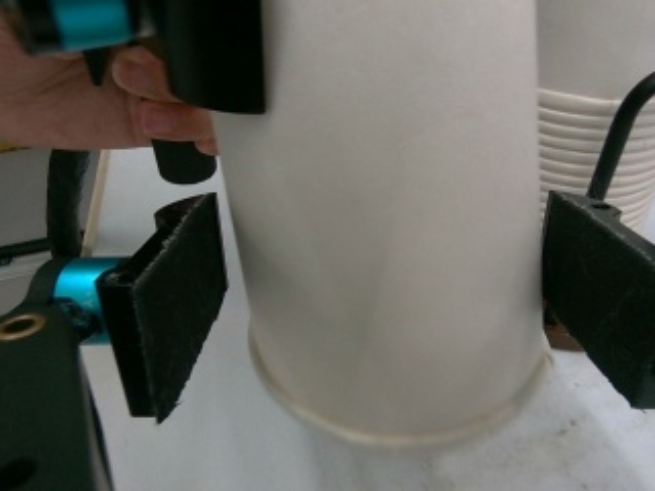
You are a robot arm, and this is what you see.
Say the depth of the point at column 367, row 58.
About 6.3 cm.
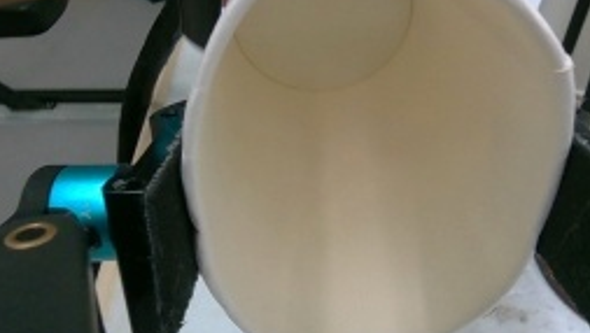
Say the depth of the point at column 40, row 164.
About 129.6 cm.
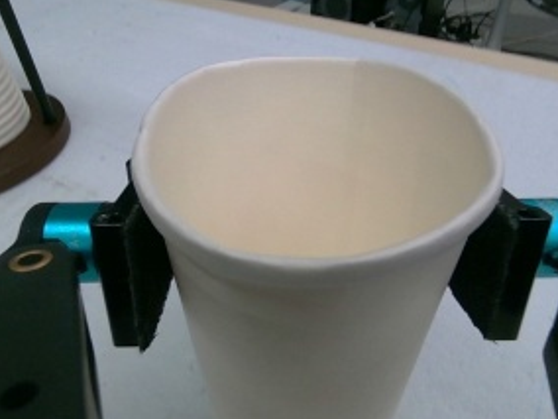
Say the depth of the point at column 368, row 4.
About 152.9 cm.
